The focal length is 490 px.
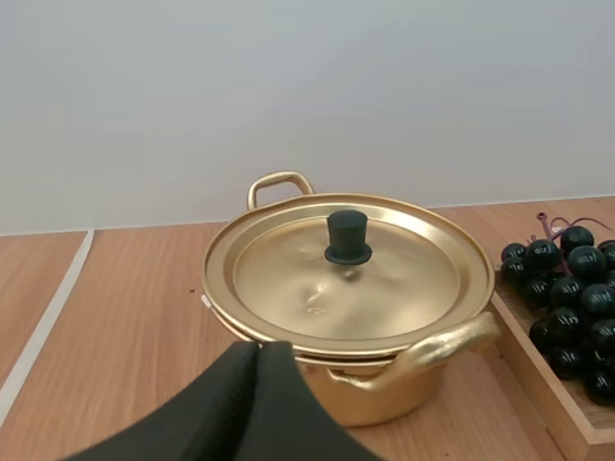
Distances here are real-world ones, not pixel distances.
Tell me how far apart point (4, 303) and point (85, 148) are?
15.3cm

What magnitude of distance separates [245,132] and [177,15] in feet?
0.37

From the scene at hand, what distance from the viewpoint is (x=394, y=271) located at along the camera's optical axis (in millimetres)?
282

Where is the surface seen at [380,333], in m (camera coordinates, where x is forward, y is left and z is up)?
(0.241, -0.036, -0.051)

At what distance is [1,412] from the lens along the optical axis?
294 millimetres

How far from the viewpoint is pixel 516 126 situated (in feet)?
1.60

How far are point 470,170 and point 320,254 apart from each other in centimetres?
27.5

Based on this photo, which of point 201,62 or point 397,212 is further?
point 201,62

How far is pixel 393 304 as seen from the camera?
0.845 ft

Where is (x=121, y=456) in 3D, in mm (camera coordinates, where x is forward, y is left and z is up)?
(64, 24, -30)

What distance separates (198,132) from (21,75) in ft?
0.50

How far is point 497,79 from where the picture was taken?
1.513ft

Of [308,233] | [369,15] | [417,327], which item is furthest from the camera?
[369,15]

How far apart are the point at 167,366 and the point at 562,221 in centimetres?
39.8

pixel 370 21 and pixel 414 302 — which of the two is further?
pixel 370 21

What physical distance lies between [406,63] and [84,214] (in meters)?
0.34

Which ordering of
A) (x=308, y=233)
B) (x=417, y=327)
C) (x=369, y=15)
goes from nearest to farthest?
(x=417, y=327), (x=308, y=233), (x=369, y=15)

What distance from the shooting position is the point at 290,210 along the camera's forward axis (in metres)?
0.35

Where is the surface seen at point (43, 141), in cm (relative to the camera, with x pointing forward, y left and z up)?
(44.6, 24.1, 8.1)

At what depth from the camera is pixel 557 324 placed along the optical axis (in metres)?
0.29

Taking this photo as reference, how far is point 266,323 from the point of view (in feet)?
0.82

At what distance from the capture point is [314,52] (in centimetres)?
43.2

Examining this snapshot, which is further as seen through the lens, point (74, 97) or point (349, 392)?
point (74, 97)
